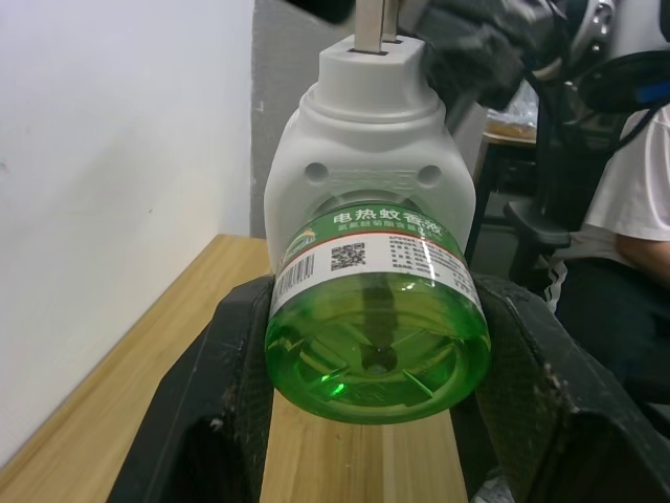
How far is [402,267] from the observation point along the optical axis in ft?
0.23

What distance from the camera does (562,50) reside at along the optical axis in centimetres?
24.5

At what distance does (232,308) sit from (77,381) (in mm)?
309

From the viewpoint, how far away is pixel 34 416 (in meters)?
0.27

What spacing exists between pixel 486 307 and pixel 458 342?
0.01 meters

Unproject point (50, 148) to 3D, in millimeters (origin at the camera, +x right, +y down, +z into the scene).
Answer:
(-179, -66, 263)

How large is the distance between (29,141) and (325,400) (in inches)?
10.29

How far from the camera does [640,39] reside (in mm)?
236

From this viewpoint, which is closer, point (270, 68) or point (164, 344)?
point (164, 344)

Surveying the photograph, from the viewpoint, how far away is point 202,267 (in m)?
0.51

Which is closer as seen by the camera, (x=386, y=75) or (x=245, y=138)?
(x=386, y=75)

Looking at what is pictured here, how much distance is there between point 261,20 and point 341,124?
62.8 cm

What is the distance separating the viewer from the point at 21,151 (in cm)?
24.1

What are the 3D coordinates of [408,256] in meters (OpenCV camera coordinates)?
(0.013, 0.001, 0.072)

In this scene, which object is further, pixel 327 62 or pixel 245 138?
pixel 245 138

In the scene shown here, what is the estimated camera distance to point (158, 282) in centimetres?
43.1

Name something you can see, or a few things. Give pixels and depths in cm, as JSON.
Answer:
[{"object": "mosquito repellent heater", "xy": [361, 157], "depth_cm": 9.5}]

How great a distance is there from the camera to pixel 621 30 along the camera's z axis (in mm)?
240
